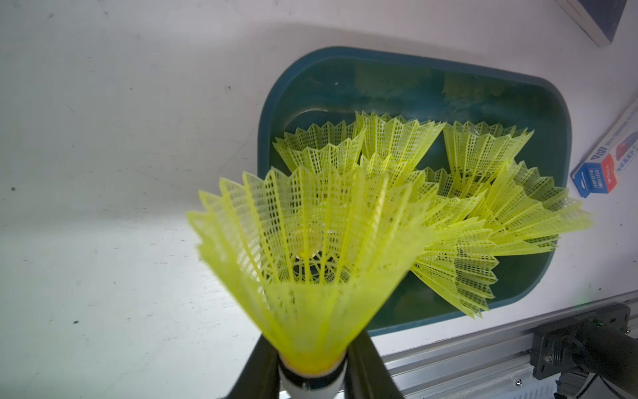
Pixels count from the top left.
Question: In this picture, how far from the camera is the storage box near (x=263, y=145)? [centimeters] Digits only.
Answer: 11.9

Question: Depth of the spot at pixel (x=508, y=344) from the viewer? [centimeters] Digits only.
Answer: 29.4

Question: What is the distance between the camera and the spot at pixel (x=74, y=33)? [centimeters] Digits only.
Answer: 13.7

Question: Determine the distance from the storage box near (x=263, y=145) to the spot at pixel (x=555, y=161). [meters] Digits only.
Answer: 0.232

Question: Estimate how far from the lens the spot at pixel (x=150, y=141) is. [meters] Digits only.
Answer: 0.155

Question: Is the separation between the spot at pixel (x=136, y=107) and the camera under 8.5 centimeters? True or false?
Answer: false

